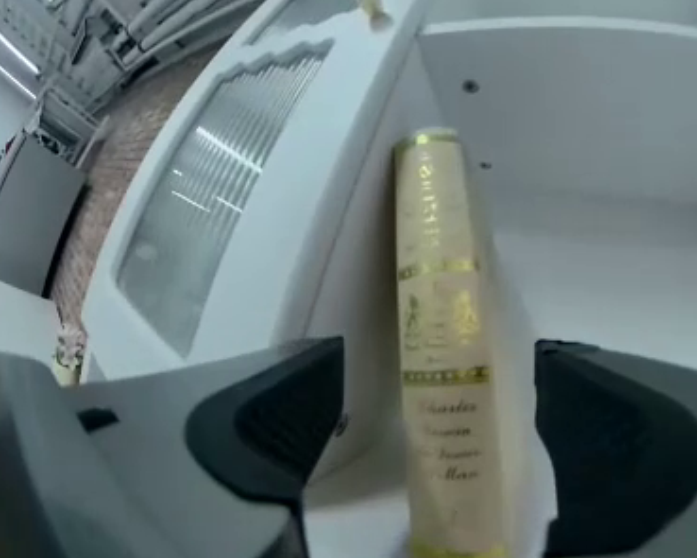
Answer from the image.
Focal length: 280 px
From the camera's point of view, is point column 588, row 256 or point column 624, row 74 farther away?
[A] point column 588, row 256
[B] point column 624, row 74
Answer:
[A]
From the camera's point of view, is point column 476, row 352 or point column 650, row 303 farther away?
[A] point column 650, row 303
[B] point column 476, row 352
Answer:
[A]
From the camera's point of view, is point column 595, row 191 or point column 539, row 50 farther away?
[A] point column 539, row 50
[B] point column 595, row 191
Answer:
[B]
